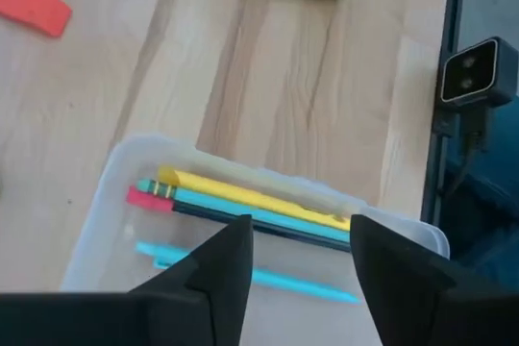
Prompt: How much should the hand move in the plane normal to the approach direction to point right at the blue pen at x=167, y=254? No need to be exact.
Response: You'd move 7 cm to the left and 5 cm down.

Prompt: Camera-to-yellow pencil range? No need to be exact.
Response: 18 cm or so.

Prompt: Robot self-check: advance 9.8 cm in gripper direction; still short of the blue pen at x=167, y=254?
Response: No.

